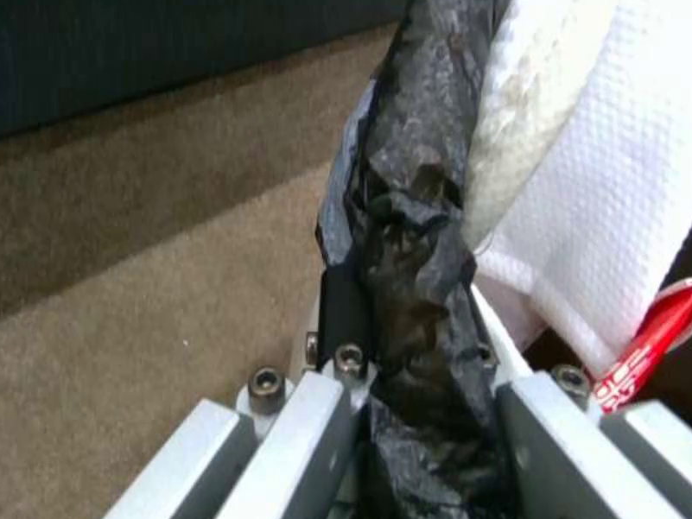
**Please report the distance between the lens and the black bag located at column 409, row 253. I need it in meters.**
0.092 meters from the camera.

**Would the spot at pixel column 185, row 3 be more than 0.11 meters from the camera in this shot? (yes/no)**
Yes

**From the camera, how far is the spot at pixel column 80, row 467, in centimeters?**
Roughly 35.9 centimeters from the viewpoint.

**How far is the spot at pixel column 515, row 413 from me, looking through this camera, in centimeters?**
Looks like 8.4 centimeters.

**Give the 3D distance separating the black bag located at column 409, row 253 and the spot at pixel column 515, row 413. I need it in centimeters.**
roughly 3.2 centimeters

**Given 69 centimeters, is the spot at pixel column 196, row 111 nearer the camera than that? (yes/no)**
Yes

